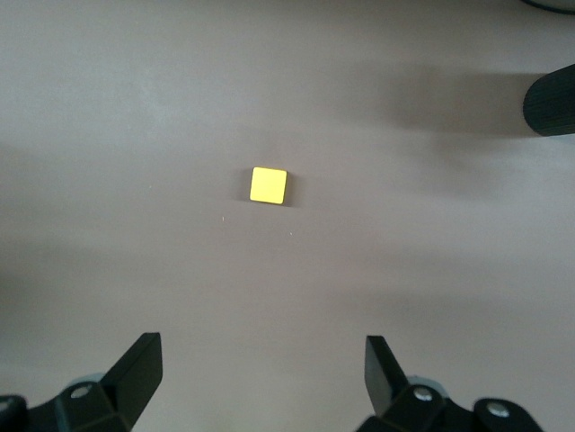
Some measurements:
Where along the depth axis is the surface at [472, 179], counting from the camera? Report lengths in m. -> 0.562 meters
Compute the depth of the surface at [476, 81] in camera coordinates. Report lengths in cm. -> 53.7 centimeters
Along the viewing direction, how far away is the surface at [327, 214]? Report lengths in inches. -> 22.7 inches
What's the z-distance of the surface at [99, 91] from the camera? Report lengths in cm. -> 55.3 centimeters
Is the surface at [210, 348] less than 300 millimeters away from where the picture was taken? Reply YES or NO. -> NO
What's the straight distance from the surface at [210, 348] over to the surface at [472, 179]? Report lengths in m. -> 0.532 meters
